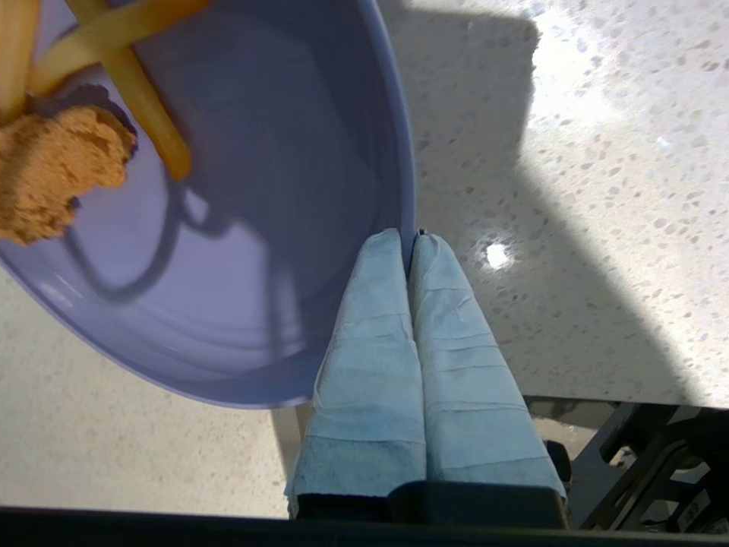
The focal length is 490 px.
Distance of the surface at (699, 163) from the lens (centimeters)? About 16.8 cm.
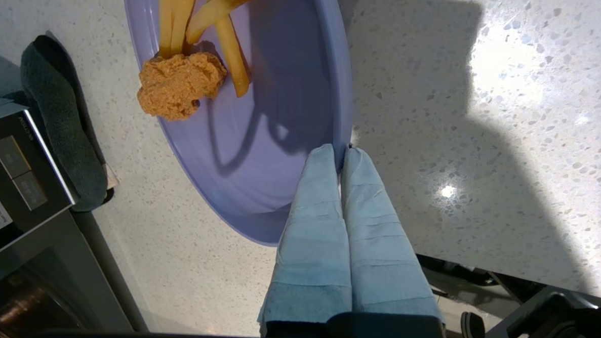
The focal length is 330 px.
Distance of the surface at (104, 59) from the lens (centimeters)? About 27.0 cm.
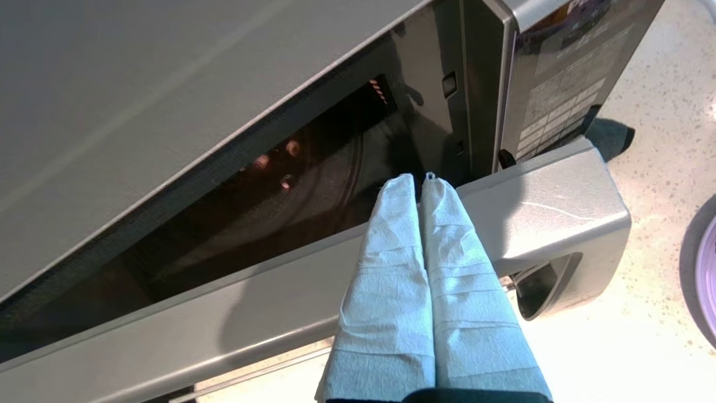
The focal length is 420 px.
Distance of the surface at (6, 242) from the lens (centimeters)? About 18.7 cm.
